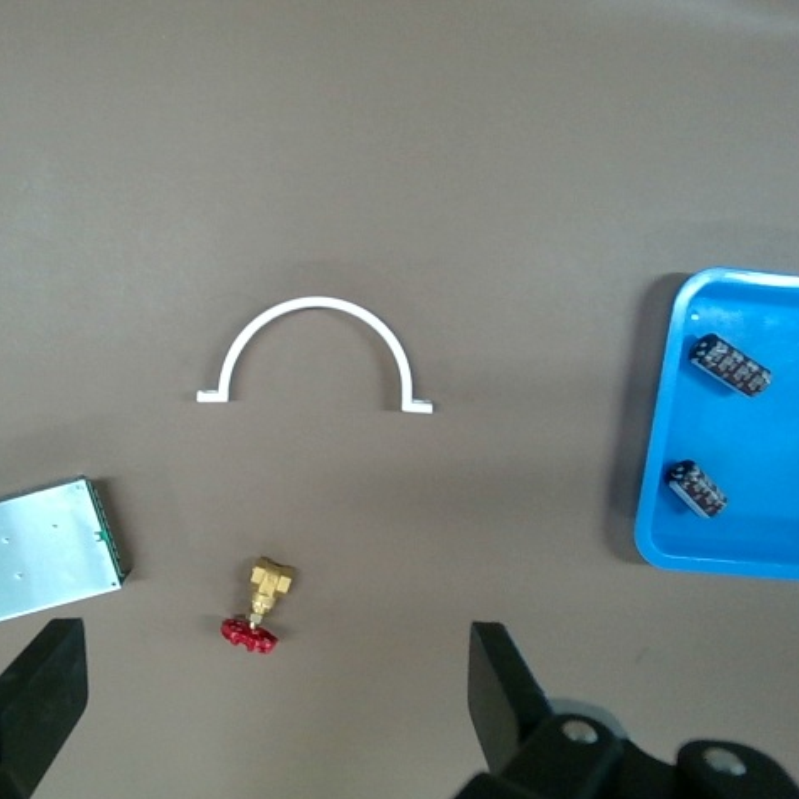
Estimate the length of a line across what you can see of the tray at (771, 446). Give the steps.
Real size ≈ 26.2 cm
Opposite edges: (741, 574), (766, 273)
Apparent size = √((766 − 741)² + (574 − 273)²) = 302 px
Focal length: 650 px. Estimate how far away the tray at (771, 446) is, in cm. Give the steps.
Depth = focal length × real size / apparent size = 650 × 26.2 / 302 = 56.4 cm
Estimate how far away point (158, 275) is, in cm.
55.1
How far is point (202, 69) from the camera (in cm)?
52.9
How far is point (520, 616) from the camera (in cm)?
60.6
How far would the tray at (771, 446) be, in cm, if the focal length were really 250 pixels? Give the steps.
Depth = focal length × real size / apparent size = 250 × 26.2 / 302 = 21.7 cm
